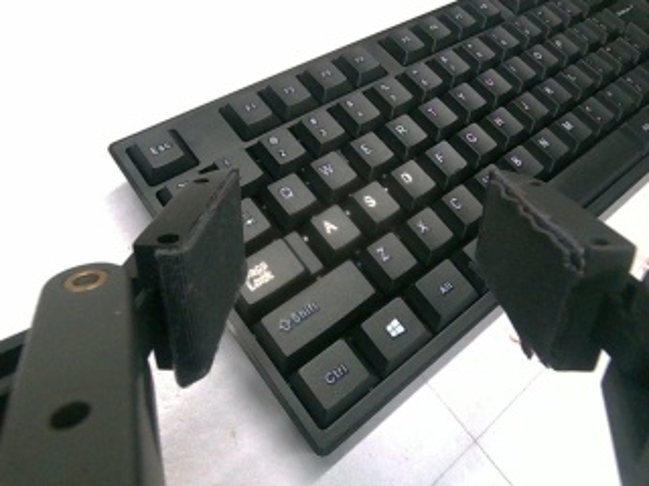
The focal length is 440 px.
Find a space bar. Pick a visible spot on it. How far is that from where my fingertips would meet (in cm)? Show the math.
Where the fingertips would meet: at (352, 224), depth ≈ 10.8 cm
Space bar: at (611, 156), depth ≈ 19.1 cm
Ahead = object depth − fingertip depth = 19.1 − 10.8 = 8.3 cm
Right of the fingertips ≈ 11.7 cm
Down from the fingertips ≈ -3.3 cm
Distance = √(ahead² + right² + down²) = √(8.3² + 11.7² + (-3.3)²) = 14.7 cm
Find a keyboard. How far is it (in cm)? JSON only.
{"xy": [558, 90], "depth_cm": 20.4}
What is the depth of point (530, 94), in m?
0.199
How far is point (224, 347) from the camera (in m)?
0.144
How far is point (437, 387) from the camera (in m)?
0.149
